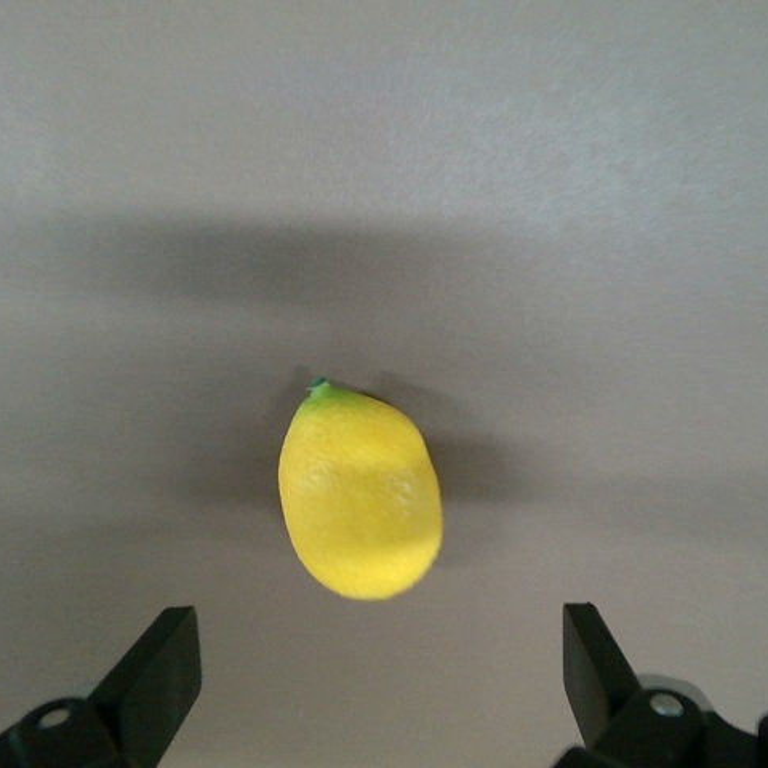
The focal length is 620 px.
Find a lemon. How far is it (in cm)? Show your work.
Position in the image: (360, 492)
Opposite edges: (346, 389), (373, 598)
Span in pixels = √((373 − 346)² + (598 − 389)²) = 211 px
True span ≈ 8.2 cm
Depth = focal length × true span / span in pixels = 620 × 8.2 / 211 = 24.1 cm
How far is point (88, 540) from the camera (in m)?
0.28
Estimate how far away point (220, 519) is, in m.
0.28
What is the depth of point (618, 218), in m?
0.24
